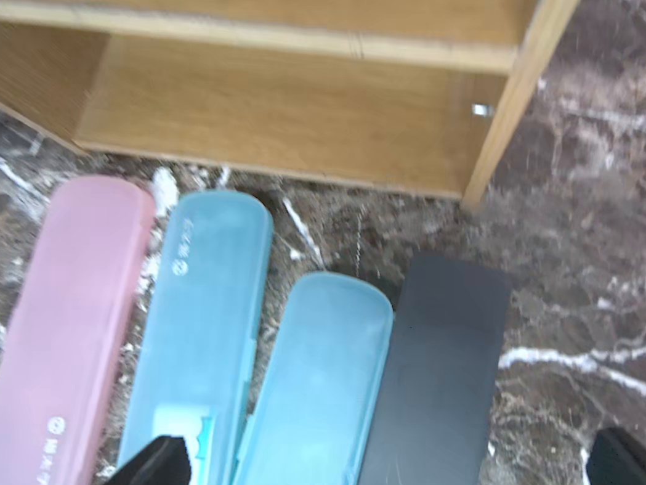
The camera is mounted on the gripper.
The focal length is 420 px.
Q: Quick one: depth of the pink case at 31,466?
(A) 0.39m
(B) 0.27m
A: (B)
Q: Does the end effector have to travel left to line up with the pink case at 31,466?
(A) Yes
(B) No
A: (A)
Q: by how far is the pink case at 31,466 above or below the gripper axis in the wrist cam image
(A) up: 0.16m
(B) down: 0.16m
A: (B)
